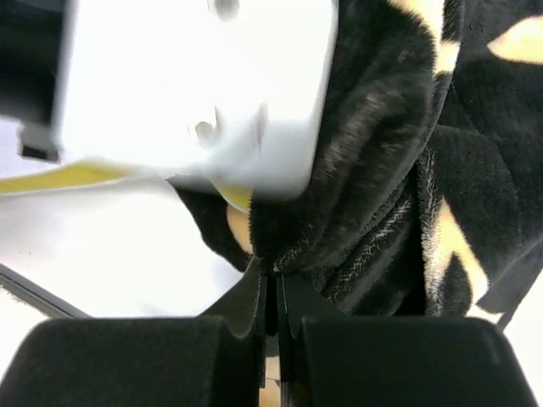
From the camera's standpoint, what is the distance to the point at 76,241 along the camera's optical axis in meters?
0.335

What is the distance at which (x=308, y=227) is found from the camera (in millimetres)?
116

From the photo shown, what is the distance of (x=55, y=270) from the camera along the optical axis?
0.339 metres

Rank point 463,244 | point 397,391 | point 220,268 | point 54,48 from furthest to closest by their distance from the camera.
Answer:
1. point 220,268
2. point 463,244
3. point 54,48
4. point 397,391

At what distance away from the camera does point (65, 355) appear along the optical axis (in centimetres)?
3.2

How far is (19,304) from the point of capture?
0.347 meters

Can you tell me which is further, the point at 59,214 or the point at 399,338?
the point at 59,214

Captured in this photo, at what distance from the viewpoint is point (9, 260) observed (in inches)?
14.01

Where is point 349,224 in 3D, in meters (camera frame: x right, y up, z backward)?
(0.026, -0.007, -0.118)

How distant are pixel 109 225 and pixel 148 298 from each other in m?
0.083

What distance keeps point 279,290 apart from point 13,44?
0.347 ft

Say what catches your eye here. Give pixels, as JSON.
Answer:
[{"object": "flowery black pillowcase", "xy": [382, 170]}]

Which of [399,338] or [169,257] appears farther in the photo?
[169,257]

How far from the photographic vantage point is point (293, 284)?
10.1cm

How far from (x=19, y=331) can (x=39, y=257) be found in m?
0.079

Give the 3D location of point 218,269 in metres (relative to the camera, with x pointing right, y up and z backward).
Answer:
(-0.050, -0.056, -0.293)

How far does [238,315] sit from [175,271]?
243mm

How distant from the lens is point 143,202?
1.041 feet
